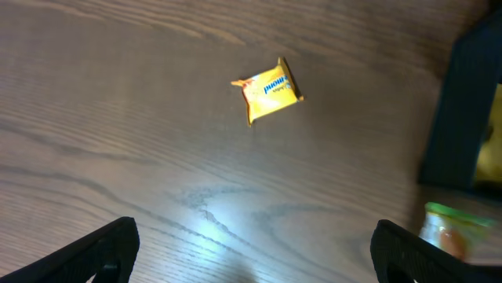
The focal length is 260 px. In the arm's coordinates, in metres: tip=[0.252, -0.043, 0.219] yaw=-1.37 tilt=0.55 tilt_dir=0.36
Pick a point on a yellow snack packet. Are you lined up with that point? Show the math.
Yellow snack packet: at (269, 89)
Where the gripper would land: (269, 184)
Gap right in the picture ≈ 0.001 m
Gap up in the picture ≈ 0.114 m
Picture right, in the arm's axes = (cos(yaw), sin(yaw)) = (cos(-1.37), sin(-1.37)) = (0.199, -0.980)
Picture up, in the arm's axes = (-sin(yaw), cos(yaw)) = (0.980, 0.199)
Move = gap right * picture right + gap up * picture up = 0.001 * (0.199, -0.980) + 0.114 * (0.980, 0.199) = (0.112, 0.022) m
Goal = tip + move = (0.252, -0.043) + (0.112, 0.022) = (0.364, -0.021) m
Distance to move = sqrt(0.112^2 + 0.022^2) = 0.114 m
Lined up (within 0.02 m)? 0.114 >= 0.02, so no
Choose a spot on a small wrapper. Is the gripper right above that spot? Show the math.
Small wrapper: at (453, 229)
Where the gripper would land: (269, 184)
Gap right in the picture ≈ 0.167 m
Gap up in the picture ≈ -0.032 m
Picture right, in the arm's axes = (cos(yaw), sin(yaw)) = (cos(-1.37), sin(-1.37)) = (0.199, -0.980)
Picture up, in the arm's axes = (-sin(yaw), cos(yaw)) = (0.980, 0.199)
Move = gap right * picture right + gap up * picture up = 0.167 * (0.199, -0.980) + (-0.032) * (0.980, 0.199) = (0.002, -0.170) m
Goal = tip + move = (0.252, -0.043) + (0.002, -0.170) = (0.254, -0.213) m
Distance to move = sqrt(0.002^2 + (-0.170)^2) = 0.170 m
Lined up (within 0.02 m)? 0.170 >= 0.02, so no
